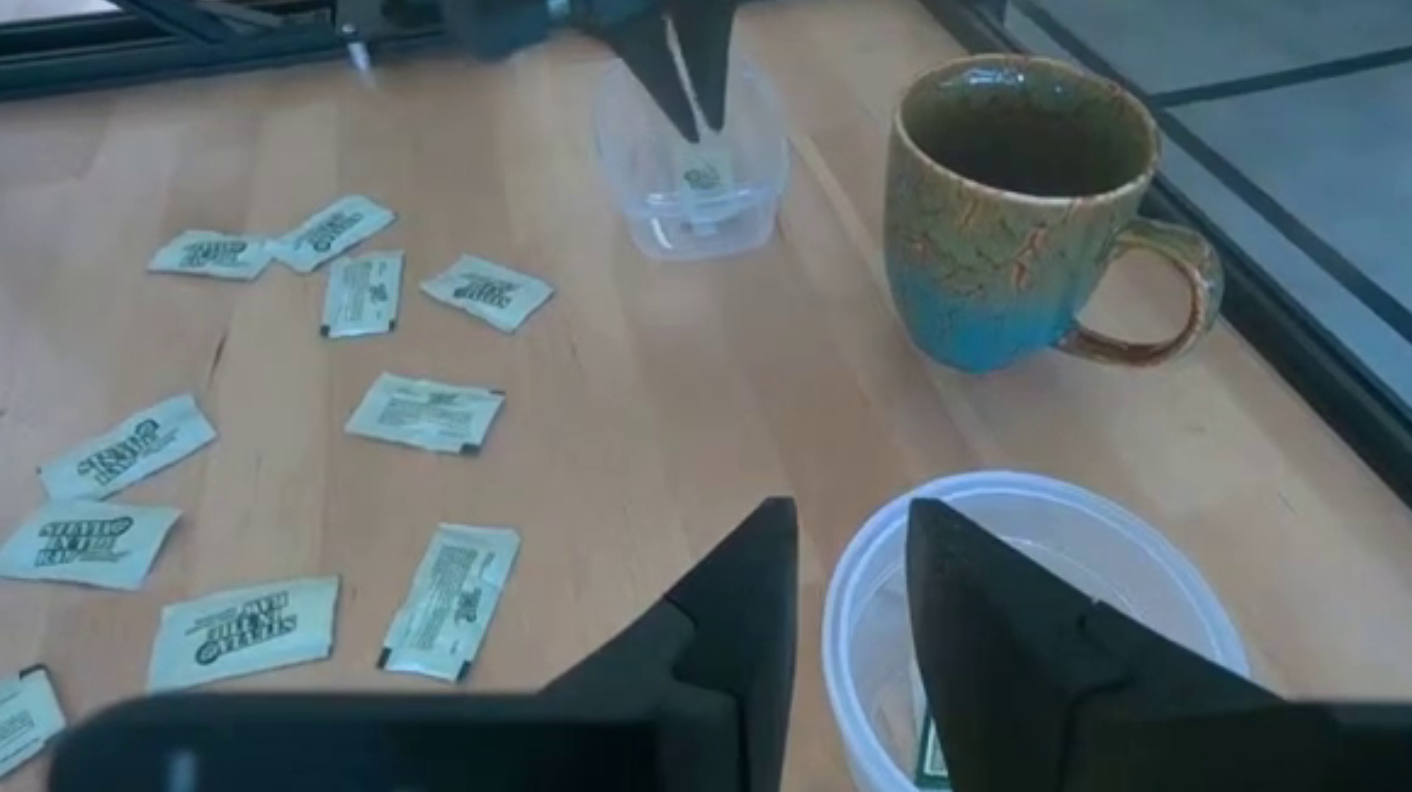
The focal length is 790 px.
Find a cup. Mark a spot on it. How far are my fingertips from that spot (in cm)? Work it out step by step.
Where the fingertips would meet: pixel (849, 549), depth ≈ 10.9 cm
Cup: pixel (1024, 137), depth ≈ 34.1 cm
Ahead = object depth - fingertip depth = 34.1 - 10.9 = 23.2 cm
Right of the fingertips ≈ 9.9 cm
Down from the fingertips ≈ -13.9 cm
Distance = √(ahead² + right² + down²) = √(23.2² + 9.9² + (-13.9)²) = 28.8 cm
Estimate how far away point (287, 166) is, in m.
0.48
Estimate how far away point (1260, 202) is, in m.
1.90
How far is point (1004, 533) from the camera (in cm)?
24.4
